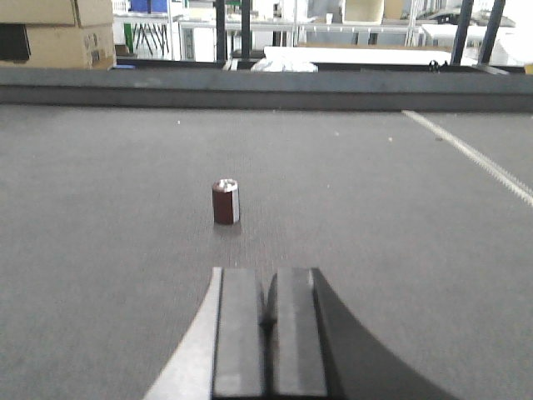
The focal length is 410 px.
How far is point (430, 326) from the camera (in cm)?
32.5
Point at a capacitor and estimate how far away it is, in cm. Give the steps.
Position in the image: (226, 202)
Edge pixels: (224, 179), (227, 224)
Size in the image = √((227 − 224)² + (224 − 179)²) = 45 px
True size ≈ 5.3 cm
Distance from the camera = focal length × true size / size in the image = 410 × 5.3 / 45 = 48.3 cm
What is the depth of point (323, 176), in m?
0.614
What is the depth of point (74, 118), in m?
0.901
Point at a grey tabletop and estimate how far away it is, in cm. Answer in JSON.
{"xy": [101, 251], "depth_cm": 43.4}
